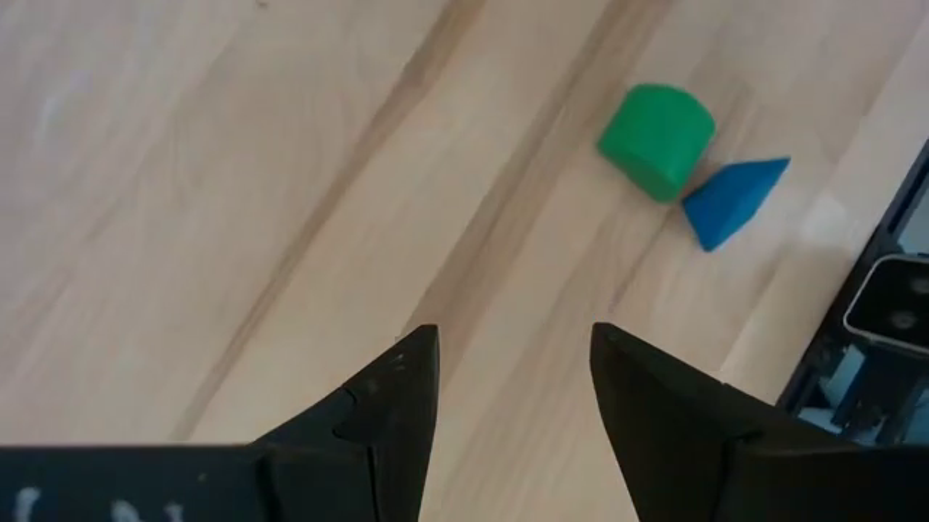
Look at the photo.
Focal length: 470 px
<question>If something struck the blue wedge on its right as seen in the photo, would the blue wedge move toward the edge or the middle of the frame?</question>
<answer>the middle</answer>
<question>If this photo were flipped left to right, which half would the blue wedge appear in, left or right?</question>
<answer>left</answer>
